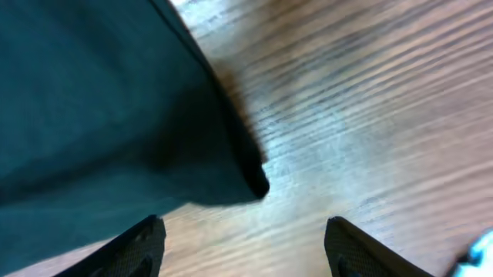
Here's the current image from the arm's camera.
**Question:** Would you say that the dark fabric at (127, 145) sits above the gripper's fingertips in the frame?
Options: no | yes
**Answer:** yes

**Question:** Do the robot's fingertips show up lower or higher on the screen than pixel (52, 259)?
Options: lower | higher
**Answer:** higher

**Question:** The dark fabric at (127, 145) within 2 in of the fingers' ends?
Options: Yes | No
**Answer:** No

